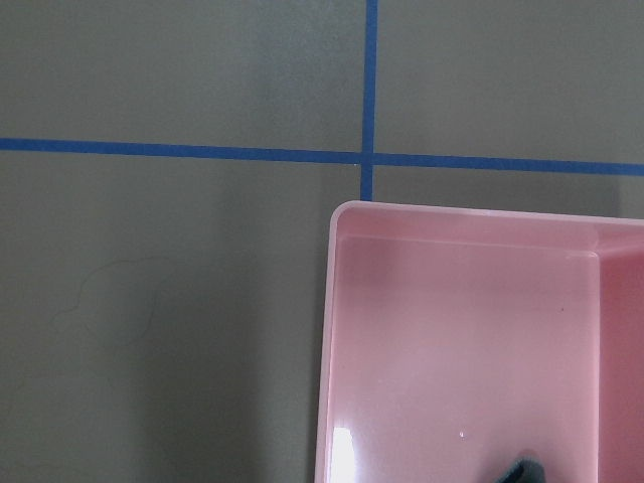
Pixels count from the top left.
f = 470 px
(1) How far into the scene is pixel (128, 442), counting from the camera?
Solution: I'd estimate 36.8 cm.
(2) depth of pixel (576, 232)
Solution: That's 32.7 cm.
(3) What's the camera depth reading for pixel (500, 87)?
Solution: Looks like 40.2 cm.
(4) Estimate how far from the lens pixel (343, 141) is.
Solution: 39.3 cm or so.
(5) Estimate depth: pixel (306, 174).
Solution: Its depth is about 39.0 cm.
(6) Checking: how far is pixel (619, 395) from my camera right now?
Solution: Roughly 36.0 cm.
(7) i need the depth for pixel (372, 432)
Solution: About 37.3 cm.
